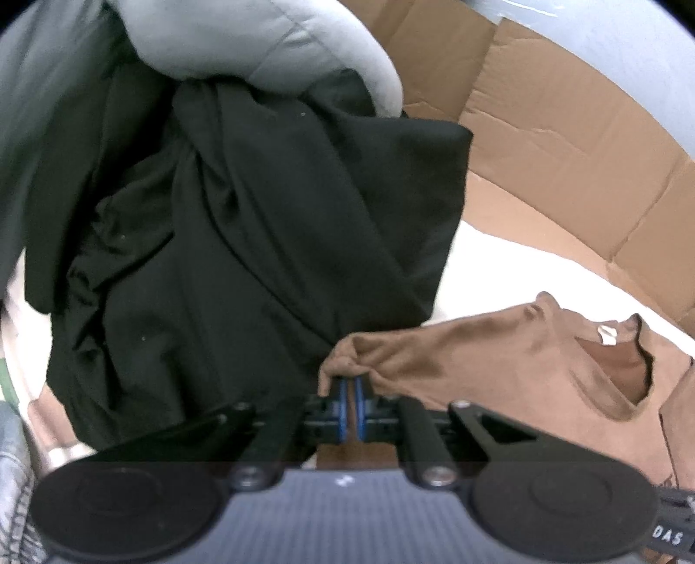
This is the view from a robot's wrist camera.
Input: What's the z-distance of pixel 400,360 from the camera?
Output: 15.8 cm
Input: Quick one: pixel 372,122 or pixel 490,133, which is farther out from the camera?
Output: pixel 490,133
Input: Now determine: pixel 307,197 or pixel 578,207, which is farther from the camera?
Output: pixel 578,207
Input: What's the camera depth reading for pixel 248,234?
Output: 14.5 cm
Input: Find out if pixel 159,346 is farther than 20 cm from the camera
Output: no
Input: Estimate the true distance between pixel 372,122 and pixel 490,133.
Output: 27.4 cm
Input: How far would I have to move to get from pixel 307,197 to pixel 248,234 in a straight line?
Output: 3.3 cm
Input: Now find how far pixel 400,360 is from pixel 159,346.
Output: 11.8 cm
